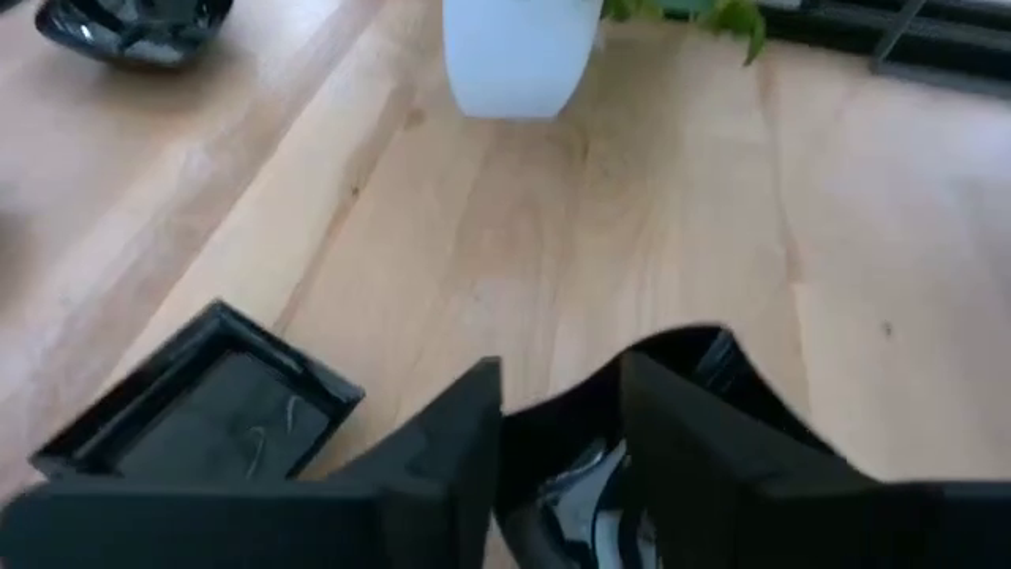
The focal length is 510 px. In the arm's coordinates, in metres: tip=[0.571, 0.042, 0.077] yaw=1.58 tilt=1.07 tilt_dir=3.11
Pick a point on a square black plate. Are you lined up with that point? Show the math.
Square black plate: at (229, 408)
Where the gripper would land, going straight down: (530, 468)
Offset right in the picture ≈ -0.091 m
Offset up in the picture ≈ 0.014 m
Picture right, in the arm's axes = (cos(yaw), sin(yaw)) = (cos(1.58), sin(1.58)) = (-0.009, 1.000)
Picture up, in the arm's axes = (-sin(yaw), cos(yaw)) = (-1.000, -0.009)
Move = offset right × picture right + offset up × picture up = -0.091 × (-0.009, 1.000) + 0.014 × (-1.000, -0.009) = (-0.013, -0.091) m
New position = tip + move = (0.571, 0.042) + (-0.013, -0.091) = (0.558, -0.049) m
Distance to move = √((-0.013)² + (-0.091)²) = 0.092 m
Lined up (within 0.02 m)? 0.092 ≥ 0.02, so no
